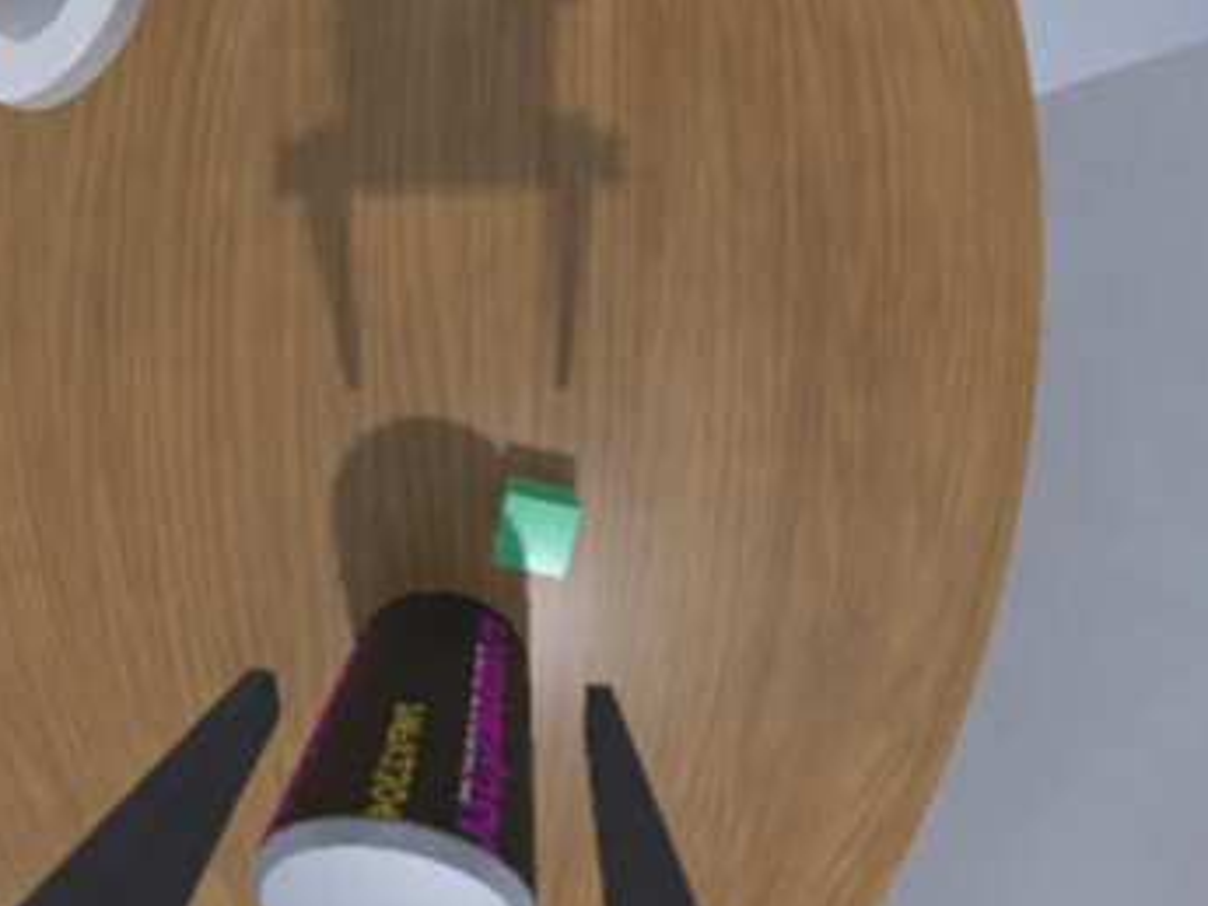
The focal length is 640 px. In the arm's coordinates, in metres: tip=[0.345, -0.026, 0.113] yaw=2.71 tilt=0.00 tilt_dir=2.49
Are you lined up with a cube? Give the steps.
Cube: at (537, 526)
Going straight down, the gripper lands at: (466, 530)
Offset right in the picture ≈ 0.024 m
Offset up in the picture ≈ 0.010 m
Picture right, in the arm's axes = (cos(yaw), sin(yaw)) = (cos(2.71), sin(2.71)) = (-0.908, 0.418)
Picture up, in the arm's axes = (-sin(yaw), cos(yaw)) = (-0.418, -0.908)
Move = offset right * picture right + offset up * picture up = 0.024 * (-0.908, 0.418) + 0.010 * (-0.418, -0.908) = (-0.026, 0.001) m
Target = tip + move = (0.345, -0.026) + (-0.026, 0.001) = (0.319, -0.025) m
Length of the move = sqrt((-0.026)^2 + 0.001^2) = 0.026 m
Lined up (within 0.02 m)? 0.026 >= 0.02, so no
